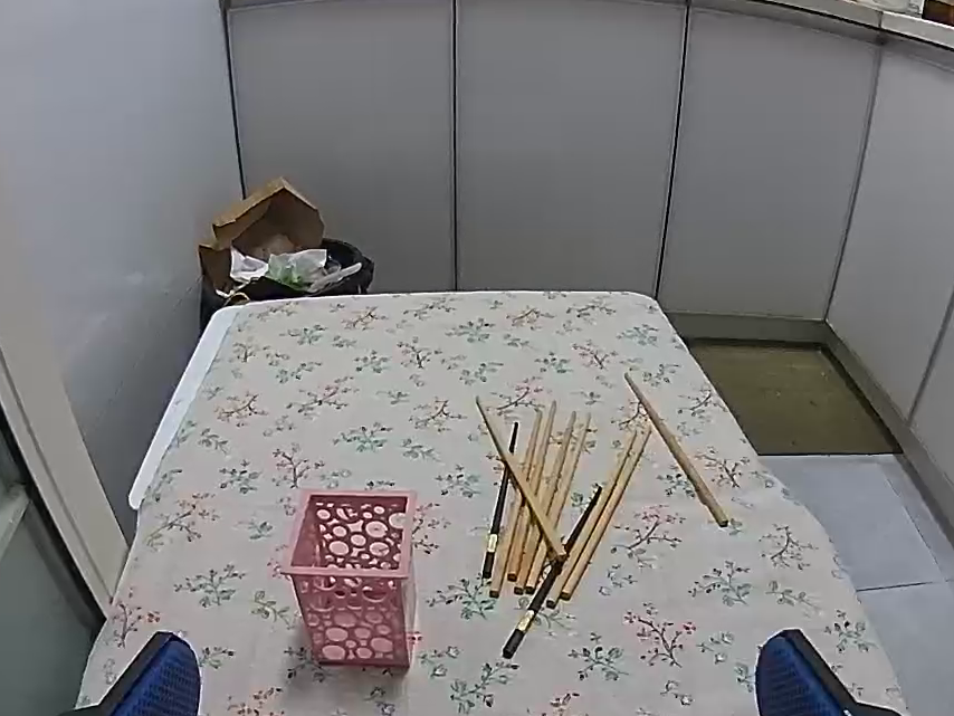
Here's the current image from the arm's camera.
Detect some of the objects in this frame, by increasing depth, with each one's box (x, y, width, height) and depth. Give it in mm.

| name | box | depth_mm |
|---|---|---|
| pink plastic basket | [284, 490, 132, 178] | 486 |
| black trash bin | [200, 238, 174, 89] | 1088 |
| cardboard box | [199, 178, 125, 117] | 1091 |
| green floor mat | [688, 341, 209, 115] | 1290 |

